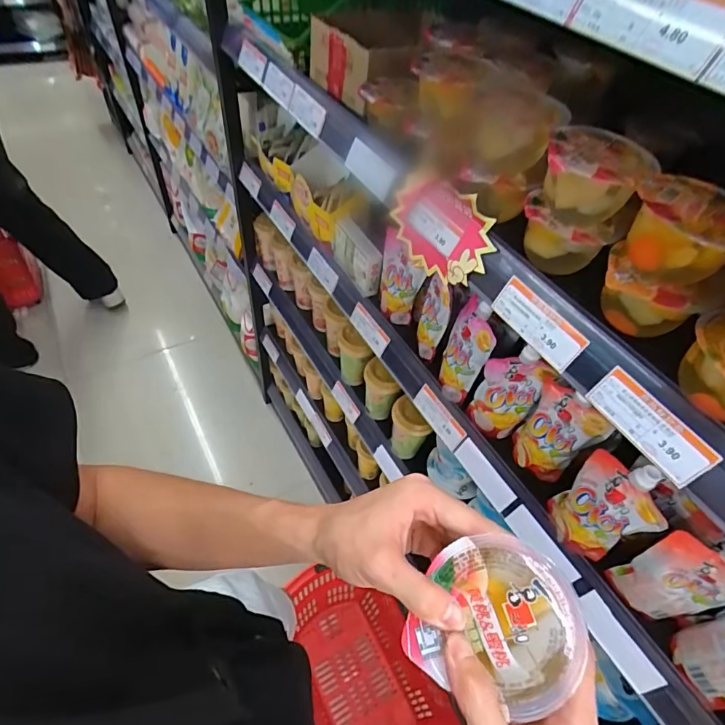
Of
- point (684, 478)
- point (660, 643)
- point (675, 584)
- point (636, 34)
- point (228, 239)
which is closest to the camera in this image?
point (636, 34)

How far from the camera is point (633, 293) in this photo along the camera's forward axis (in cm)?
35.2

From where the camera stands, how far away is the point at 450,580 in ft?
0.884

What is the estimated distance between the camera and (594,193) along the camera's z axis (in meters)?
0.354

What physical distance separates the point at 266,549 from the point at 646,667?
421 millimetres

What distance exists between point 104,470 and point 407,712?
1105 mm

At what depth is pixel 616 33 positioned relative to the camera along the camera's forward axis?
0.271 meters

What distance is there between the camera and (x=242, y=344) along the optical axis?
59.78 inches

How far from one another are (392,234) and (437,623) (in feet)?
1.617

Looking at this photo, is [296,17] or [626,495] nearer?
[626,495]

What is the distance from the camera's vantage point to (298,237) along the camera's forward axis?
846 millimetres

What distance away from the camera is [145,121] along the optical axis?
1572 mm

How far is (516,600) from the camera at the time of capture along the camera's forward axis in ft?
0.837

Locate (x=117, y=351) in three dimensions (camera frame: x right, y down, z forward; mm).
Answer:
(-990, -43, 1810)

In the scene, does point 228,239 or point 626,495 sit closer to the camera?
point 626,495

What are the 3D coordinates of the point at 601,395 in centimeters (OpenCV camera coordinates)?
(20.1, 2.8, 37.6)

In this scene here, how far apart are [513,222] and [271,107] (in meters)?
0.510

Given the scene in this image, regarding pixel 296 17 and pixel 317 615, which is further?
pixel 317 615

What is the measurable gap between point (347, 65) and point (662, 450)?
580 millimetres

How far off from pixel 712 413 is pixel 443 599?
0.804ft

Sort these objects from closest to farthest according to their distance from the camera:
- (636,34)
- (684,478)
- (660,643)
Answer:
(636,34), (684,478), (660,643)

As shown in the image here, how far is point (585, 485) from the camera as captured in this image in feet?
1.564

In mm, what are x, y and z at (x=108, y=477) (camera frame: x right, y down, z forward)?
(-215, 97, 379)
